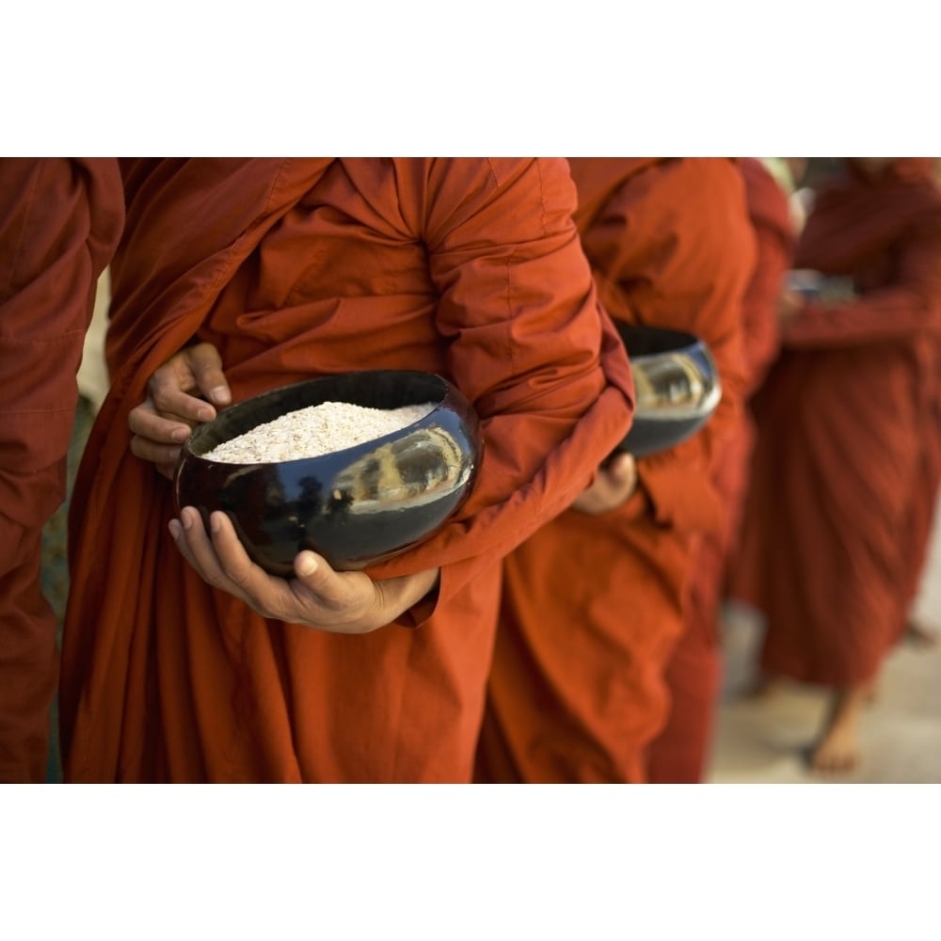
From one end to the other, the glossy black bowl at (346, 480) is roughly twenty-three centimetres.
